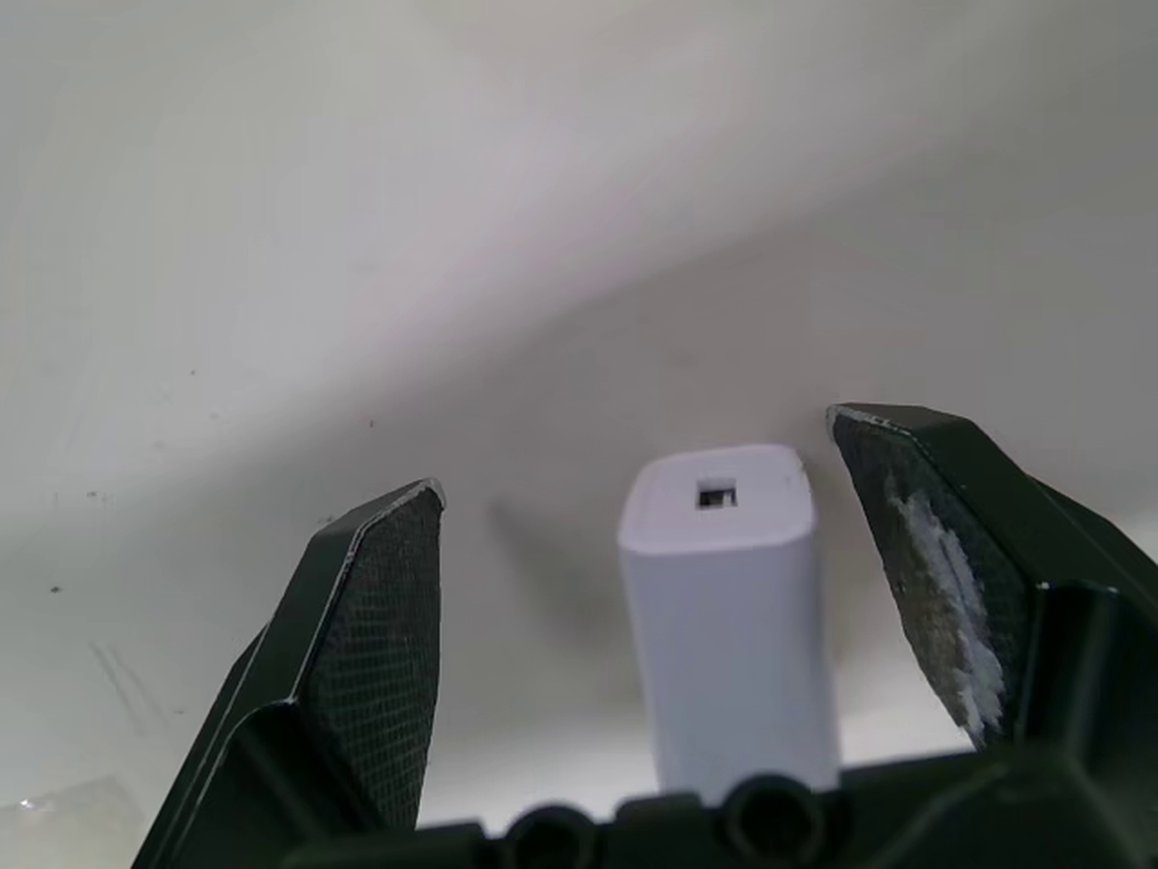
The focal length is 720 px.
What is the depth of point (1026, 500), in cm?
6.7
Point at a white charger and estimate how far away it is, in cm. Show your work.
Location: (717, 529)
Endpoints: (636, 636), (820, 613)
Size in pixels = sqrt((820 - 636)**2 + (636 - 613)**2) = 185 px
True size ~ 2.2 cm
Distance = focal length * true size / size in pixels = 720 * 2.2 / 185 = 8.6 cm
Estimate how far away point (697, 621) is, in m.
0.08
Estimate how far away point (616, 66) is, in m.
0.09
